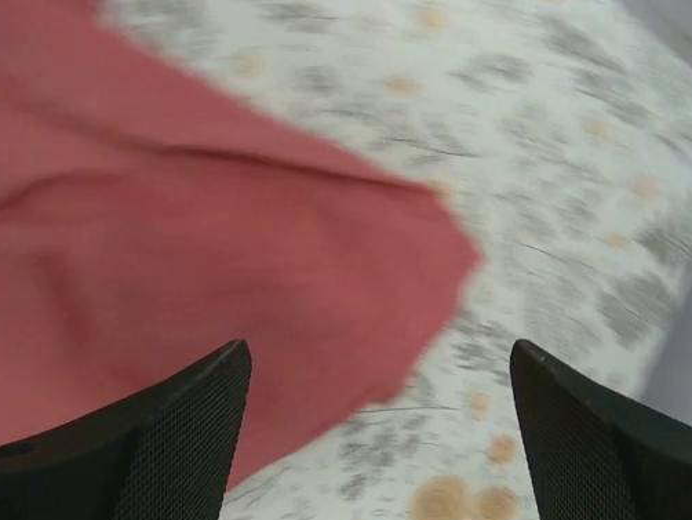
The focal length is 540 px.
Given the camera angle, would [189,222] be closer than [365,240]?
Yes

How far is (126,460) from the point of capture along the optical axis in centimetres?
8.1

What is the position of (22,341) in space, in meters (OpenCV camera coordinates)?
(-0.153, 0.039, 0.265)

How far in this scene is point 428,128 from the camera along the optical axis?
322mm

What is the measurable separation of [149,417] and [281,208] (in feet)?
0.712

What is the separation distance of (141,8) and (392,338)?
0.220m

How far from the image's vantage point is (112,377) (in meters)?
0.278

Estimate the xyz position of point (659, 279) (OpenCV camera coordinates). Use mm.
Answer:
(220, 13, 363)

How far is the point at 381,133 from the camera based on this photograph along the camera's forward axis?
0.316 meters

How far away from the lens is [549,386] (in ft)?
0.364

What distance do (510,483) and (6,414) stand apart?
285 millimetres

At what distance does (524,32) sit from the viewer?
1.102ft

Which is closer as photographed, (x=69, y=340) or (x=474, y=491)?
(x=69, y=340)

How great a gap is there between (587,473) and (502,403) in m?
0.260

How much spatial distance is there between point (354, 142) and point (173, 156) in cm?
9.8

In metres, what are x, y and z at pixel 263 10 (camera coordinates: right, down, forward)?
(-0.044, -0.134, 0.300)

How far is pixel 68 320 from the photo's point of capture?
27.5 cm

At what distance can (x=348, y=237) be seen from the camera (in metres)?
0.311

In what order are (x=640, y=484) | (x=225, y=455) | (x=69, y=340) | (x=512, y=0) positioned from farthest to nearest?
(x=512, y=0), (x=69, y=340), (x=225, y=455), (x=640, y=484)

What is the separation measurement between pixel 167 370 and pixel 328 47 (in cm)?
19.6

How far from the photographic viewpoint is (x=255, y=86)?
29.9 cm

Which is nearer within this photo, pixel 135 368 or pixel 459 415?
pixel 135 368

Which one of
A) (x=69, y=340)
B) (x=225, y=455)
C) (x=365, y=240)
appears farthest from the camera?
(x=365, y=240)
